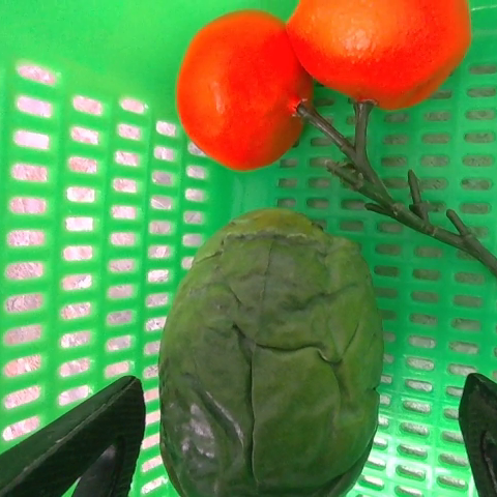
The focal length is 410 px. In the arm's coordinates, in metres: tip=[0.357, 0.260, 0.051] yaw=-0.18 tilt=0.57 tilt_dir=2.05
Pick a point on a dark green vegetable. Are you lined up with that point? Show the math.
Dark green vegetable: at (268, 362)
Spot straight below the gripper: (301, 397)
Error right in the image ≈ -0.002 m
Error up in the image ≈ 0.012 m
Image right, in the arm's axes = (cos(yaw), sin(yaw)) = (cos(-0.18), sin(-0.18)) = (0.984, -0.179)
Image up, in the arm's axes = (-sin(yaw), cos(yaw)) = (0.179, 0.984)
Move = error right × image right + error up × image up = -0.002 × (0.984, -0.179) + 0.012 × (0.179, 0.984) = (0.000, 0.012) m
Goal = tip + move = (0.357, 0.260) + (0.000, 0.012) = (0.357, 0.272) m
Length of the move = √(0.000² + 0.012²) = 0.012 m
Lined up (within 0.02 m)? 0.012 < 0.02, so yes
